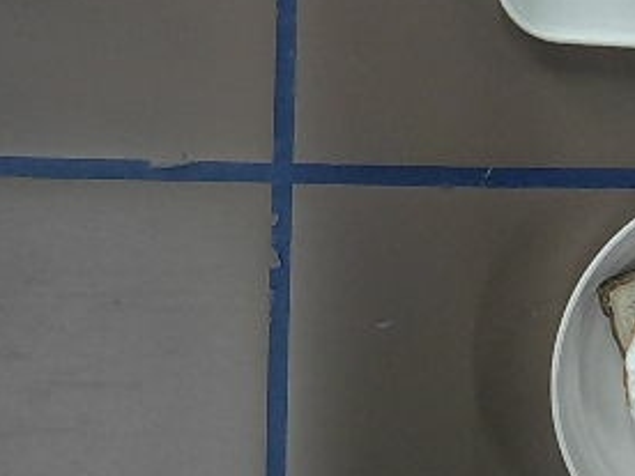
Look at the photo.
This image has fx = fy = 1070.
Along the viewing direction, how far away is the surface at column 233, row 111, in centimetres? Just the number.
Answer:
51.9
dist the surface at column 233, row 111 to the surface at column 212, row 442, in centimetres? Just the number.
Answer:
16.3
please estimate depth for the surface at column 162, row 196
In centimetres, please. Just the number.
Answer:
52.0
